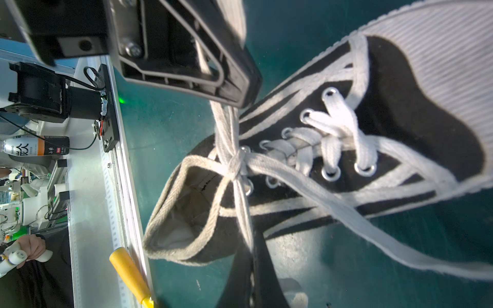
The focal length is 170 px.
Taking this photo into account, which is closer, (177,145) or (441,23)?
(441,23)

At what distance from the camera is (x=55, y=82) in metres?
0.32

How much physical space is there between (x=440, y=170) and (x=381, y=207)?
27 millimetres

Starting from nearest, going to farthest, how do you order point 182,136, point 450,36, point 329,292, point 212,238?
point 450,36
point 212,238
point 329,292
point 182,136

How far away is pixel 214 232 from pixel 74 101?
0.43 metres

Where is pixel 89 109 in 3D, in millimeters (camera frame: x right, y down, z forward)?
(-337, -62, 369)

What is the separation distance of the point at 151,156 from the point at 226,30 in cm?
27.7

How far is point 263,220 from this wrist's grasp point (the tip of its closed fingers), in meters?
0.01

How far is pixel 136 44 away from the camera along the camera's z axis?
0.09m

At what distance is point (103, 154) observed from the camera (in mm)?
419

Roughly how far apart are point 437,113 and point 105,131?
51.3cm

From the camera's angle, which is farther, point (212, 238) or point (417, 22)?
point (212, 238)

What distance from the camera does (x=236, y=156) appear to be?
0.09 meters

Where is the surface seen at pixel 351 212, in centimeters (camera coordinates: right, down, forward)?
(5.1, 3.2, 8.4)

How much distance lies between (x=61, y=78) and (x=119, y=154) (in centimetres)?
16.8

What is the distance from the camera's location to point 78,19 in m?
0.08

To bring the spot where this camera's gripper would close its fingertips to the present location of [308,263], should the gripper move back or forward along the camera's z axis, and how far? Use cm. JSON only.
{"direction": "forward", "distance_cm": 4.7}

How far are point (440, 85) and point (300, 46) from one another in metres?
0.10

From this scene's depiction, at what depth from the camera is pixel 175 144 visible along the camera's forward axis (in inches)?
9.83

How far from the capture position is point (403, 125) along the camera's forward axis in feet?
0.26

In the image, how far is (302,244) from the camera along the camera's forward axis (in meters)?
0.14

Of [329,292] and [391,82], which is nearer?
[391,82]

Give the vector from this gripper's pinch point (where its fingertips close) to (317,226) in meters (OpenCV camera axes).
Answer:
(0.040, -0.006, 0.003)

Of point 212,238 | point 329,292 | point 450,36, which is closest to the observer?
point 450,36

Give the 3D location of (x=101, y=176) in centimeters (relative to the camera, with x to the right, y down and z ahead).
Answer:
(-36.3, 8.2, 42.9)

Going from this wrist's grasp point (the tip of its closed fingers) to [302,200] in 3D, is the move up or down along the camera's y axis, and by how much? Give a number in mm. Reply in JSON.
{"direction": "up", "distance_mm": 21}

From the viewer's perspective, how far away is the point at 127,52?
8.7 cm
